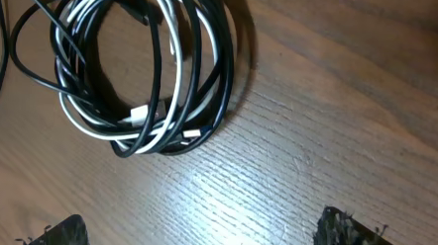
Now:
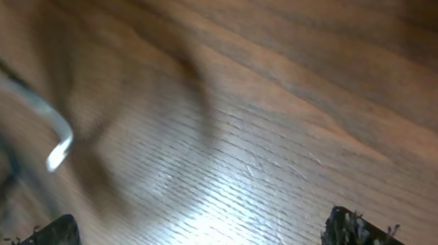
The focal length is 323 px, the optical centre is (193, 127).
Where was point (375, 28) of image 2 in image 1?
out of view
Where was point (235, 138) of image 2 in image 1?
[284, 129]
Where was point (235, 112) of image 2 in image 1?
[286, 102]
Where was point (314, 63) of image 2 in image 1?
[379, 56]
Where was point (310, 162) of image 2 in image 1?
[364, 160]
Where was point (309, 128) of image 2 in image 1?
[366, 124]
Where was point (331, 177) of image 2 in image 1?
[386, 177]
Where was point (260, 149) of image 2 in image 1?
[310, 143]
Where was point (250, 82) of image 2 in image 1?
[305, 72]
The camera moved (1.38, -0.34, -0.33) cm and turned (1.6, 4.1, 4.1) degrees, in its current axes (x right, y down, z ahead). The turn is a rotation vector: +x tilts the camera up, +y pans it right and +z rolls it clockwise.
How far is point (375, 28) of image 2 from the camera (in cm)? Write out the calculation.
Same point in image 1: out of view, so can't triangulate
Estimated depth: about 15.5 cm
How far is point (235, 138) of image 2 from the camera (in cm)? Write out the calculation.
Same point in image 1: (284, 129)
Lens distortion: small
Corrected for the turn = (284, 129) rotated by (-1.6, -4.1, -4.1) degrees = (260, 132)
Parallax in x = 260 - 235 = 25 px
Pixels from centre = 260 - 193 = 67 px
Depth = (focal length * move right - pixels from centre * move ahead) / parallax = (323 * 1.38 - 67 * (-0.33)) / 25 = (445.74 - (-22.11)) / 25 = 467.85 / 25 = 18.7 cm
